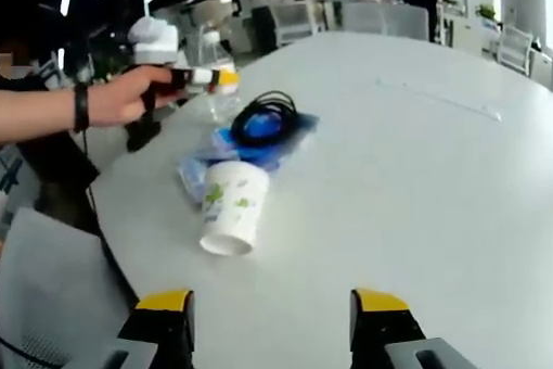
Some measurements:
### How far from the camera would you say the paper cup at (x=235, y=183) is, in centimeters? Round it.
22

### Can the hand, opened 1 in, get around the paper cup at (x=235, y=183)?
nope

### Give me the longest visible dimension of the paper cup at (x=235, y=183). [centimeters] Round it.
10

